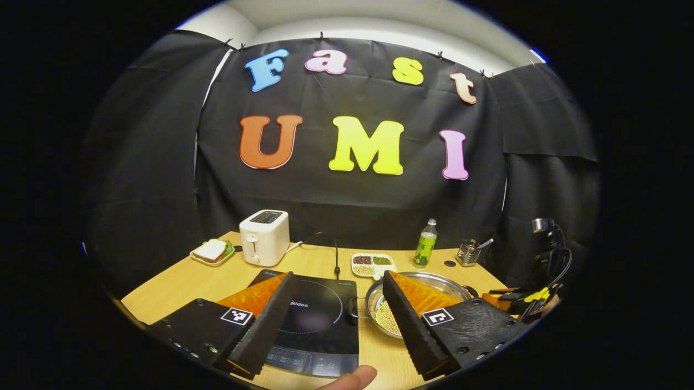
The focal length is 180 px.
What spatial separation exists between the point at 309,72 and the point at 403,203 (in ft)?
2.992

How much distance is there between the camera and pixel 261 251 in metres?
0.466

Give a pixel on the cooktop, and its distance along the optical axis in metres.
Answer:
[318,317], 0.266 metres

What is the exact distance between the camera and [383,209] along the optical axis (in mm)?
812

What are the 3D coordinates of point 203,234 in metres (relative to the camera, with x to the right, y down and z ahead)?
(-0.775, 0.239, 0.707)

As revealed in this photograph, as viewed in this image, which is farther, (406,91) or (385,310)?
(406,91)

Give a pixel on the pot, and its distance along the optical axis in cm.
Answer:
[388, 319], 26.8 cm

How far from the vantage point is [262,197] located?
0.760 meters

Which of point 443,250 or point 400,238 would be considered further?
point 400,238

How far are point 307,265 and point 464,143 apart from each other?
38.53 inches

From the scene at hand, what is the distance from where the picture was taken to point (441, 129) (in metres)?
0.771

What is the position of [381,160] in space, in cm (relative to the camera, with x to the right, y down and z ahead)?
(16.3, -18.4, 79.9)

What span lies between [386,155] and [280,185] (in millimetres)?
514

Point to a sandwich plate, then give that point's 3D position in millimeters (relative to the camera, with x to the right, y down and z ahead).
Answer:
(212, 251), at (-439, 209, 429)

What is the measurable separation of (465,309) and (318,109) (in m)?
0.892

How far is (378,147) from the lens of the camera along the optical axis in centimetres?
79.0

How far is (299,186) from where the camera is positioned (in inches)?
30.75

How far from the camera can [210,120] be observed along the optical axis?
0.672 meters

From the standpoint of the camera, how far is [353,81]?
2.401 feet

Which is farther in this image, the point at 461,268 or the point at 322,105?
the point at 322,105
